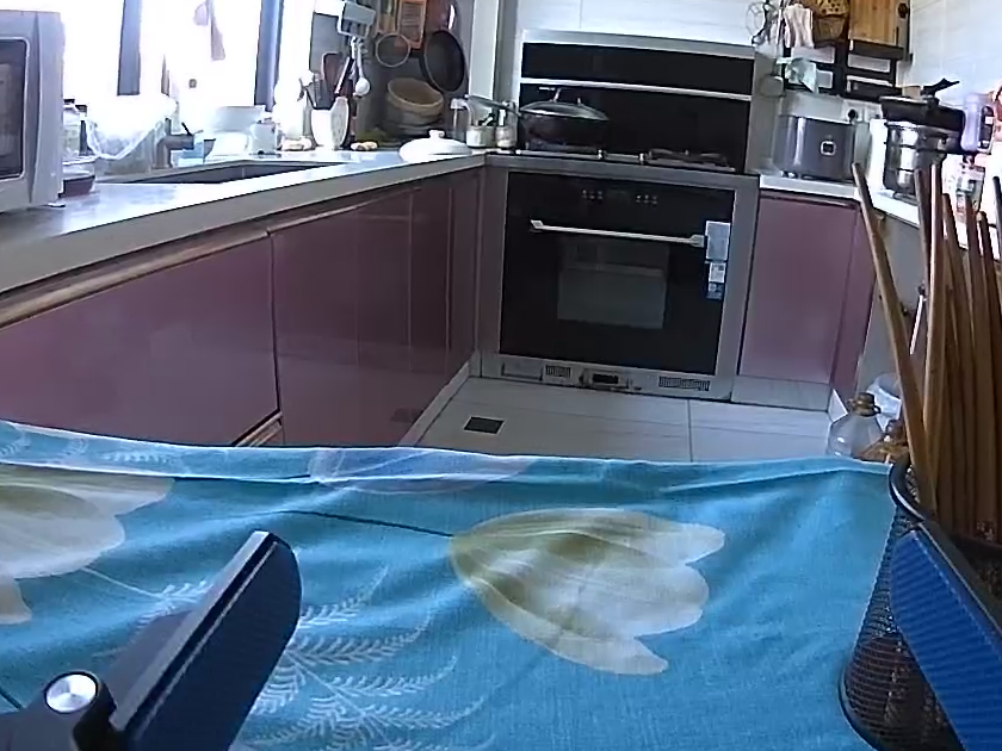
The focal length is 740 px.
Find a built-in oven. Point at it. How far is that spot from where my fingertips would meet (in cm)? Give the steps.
Where the fingertips would meet: at (591, 517), depth ≈ 13.1 cm
Built-in oven: at (616, 275), depth ≈ 239.9 cm
Ahead = object depth − fingertip depth = 239.9 − 13.1 = 226.8 cm
Right of the fingertips ≈ 7.8 cm
Down from the fingertips ≈ -19.8 cm
Straight-line distance = √(ahead² + right² + down²) = √(226.8² + 7.8² + (-19.8)²) = 227.8 cm
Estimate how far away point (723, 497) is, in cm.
38.5
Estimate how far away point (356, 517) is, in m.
0.33
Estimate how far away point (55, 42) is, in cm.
64.1
